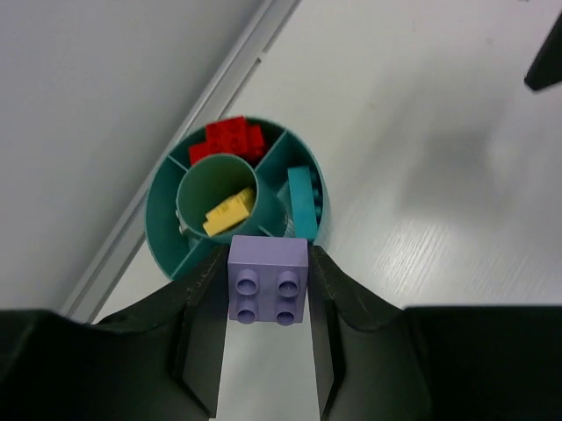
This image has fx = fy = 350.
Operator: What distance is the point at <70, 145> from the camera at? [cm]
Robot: 33.6 centimeters
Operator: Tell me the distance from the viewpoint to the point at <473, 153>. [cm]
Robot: 32.5 centimeters
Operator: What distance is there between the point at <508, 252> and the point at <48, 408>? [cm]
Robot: 34.2 centimeters
